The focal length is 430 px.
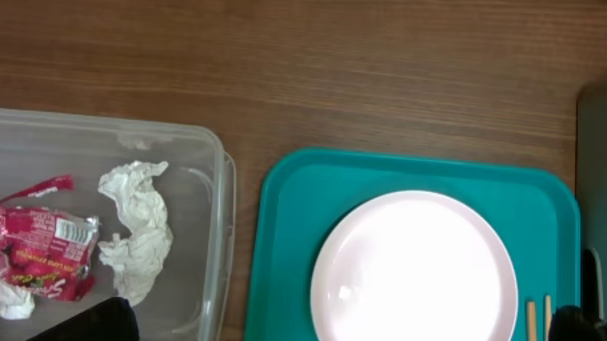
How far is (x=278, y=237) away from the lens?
40.7 centimetres

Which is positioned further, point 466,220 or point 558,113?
point 558,113

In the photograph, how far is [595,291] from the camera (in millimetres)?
368

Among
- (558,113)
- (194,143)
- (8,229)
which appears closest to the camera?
(194,143)

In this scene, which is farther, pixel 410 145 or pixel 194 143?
pixel 410 145

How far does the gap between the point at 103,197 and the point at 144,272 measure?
78 mm

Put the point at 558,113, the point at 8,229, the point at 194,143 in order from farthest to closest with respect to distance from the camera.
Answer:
the point at 558,113, the point at 8,229, the point at 194,143

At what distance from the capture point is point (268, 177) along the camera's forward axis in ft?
1.321

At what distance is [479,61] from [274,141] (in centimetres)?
22.6

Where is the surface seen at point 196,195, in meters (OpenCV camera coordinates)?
(-0.098, 0.023, 0.412)

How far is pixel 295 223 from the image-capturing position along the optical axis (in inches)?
16.09

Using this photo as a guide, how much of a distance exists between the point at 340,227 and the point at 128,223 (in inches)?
7.22

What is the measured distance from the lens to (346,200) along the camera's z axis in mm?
411

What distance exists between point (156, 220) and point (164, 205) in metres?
0.028

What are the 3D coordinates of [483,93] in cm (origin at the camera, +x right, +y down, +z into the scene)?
(18.4, -7.8, 42.6)

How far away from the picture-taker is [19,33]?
0.444 meters

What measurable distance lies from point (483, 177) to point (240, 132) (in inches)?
9.43

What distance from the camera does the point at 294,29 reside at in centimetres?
43.9

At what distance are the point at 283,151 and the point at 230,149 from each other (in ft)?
0.166

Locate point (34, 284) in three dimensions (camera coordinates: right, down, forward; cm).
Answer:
(-22.2, 9.5, 38.0)

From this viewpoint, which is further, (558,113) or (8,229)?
(558,113)

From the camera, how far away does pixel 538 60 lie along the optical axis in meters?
0.430

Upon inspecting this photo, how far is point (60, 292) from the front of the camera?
375mm
